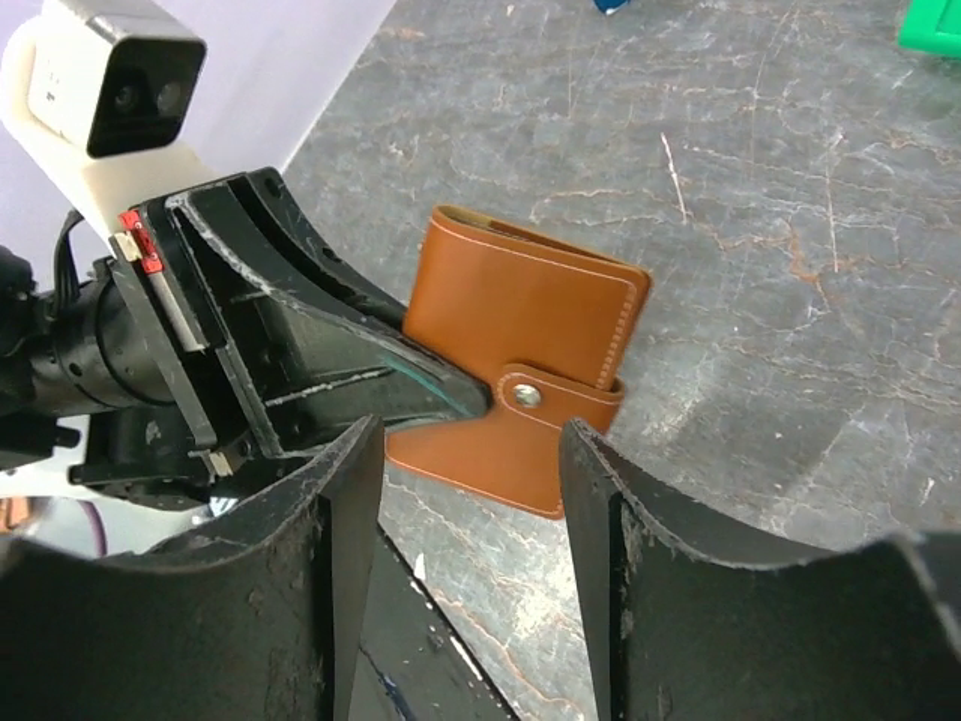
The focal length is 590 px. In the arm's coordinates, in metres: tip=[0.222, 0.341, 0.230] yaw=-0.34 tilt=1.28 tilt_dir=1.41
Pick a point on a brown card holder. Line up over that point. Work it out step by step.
Brown card holder: at (532, 311)
Going straight down, the gripper lands at: (677, 506)
Offset right in the picture ≈ 0.003 m
Offset up in the picture ≈ 0.046 m
Picture right, in the arm's axes = (cos(yaw), sin(yaw)) = (cos(-0.34), sin(-0.34)) = (0.943, -0.333)
Picture up, in the arm's axes = (-sin(yaw), cos(yaw)) = (0.333, 0.943)
Move = offset right × picture right + offset up × picture up = 0.003 × (0.943, -0.333) + 0.046 × (0.333, 0.943) = (0.018, 0.042) m
Target = tip + move = (0.222, 0.341) + (0.018, 0.042) = (0.240, 0.383) m
Distance to move = √(0.018² + 0.042²) = 0.046 m
Lined up before moving (within 0.02 m)? 0.046 ≥ 0.02, so no
